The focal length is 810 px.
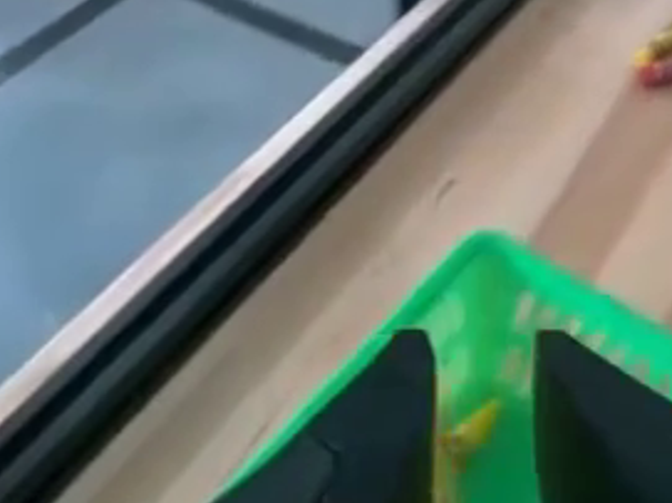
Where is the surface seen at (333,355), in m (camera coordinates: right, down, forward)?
(0.000, 0.034, 0.266)

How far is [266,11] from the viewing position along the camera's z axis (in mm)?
1834

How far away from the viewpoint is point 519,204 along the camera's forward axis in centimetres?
29.8

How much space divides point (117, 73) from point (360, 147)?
154.1 cm

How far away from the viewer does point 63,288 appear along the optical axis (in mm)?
1389

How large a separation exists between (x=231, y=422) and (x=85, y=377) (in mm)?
46

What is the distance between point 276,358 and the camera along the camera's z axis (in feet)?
0.88

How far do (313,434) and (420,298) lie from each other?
136mm

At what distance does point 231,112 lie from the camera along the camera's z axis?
162.8 centimetres

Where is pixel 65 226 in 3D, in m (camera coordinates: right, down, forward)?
(-0.474, -0.045, 1.474)

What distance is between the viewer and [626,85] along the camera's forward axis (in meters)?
0.33

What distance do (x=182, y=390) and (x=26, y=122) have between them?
1.54m

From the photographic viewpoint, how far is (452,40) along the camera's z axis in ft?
1.13

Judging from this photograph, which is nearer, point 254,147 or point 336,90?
point 336,90

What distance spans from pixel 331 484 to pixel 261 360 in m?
0.20

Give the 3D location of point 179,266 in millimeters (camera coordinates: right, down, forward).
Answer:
(-51, 5, 274)

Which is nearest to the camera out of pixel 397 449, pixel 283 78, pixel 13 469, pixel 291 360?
pixel 397 449

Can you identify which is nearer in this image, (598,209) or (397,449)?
(397,449)

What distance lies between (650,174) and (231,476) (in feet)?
0.62

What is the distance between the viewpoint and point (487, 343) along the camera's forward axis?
23.2cm

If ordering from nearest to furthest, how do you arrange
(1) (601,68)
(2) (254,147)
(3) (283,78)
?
1. (1) (601,68)
2. (2) (254,147)
3. (3) (283,78)

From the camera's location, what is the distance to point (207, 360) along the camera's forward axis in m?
0.27

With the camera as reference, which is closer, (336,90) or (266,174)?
(266,174)
